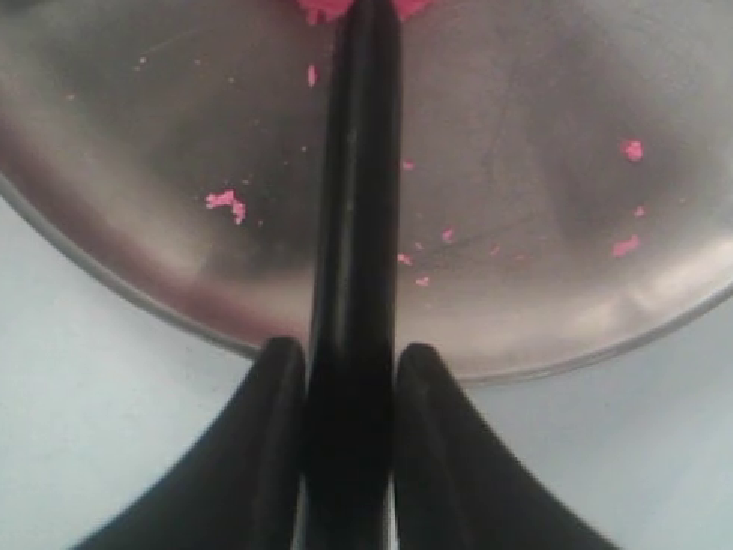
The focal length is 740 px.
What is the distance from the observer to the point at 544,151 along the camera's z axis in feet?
0.654

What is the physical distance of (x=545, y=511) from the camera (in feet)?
0.247

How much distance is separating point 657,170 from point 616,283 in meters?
0.033

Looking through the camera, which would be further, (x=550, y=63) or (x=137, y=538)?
(x=550, y=63)

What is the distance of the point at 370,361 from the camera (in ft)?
0.363

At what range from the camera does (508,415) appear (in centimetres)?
21.8

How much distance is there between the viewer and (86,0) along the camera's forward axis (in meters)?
0.182

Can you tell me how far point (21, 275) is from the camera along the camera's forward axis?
0.200 m

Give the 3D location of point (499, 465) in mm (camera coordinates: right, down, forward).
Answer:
(15, 21, 84)

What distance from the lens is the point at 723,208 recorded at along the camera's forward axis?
8.00 inches

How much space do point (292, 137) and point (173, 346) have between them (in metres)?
0.068

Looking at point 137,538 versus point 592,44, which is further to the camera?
point 592,44

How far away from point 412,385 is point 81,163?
0.390 feet

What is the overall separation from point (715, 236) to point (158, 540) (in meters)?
0.179

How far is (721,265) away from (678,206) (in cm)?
1.9

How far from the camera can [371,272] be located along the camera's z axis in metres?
0.119

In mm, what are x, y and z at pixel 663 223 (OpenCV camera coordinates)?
(80, -14, 203)

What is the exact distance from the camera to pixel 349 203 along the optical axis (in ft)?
0.397

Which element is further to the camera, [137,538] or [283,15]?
[283,15]

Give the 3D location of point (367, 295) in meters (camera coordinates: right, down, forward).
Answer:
(0.000, 0.003, 0.118)

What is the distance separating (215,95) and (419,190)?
0.058m
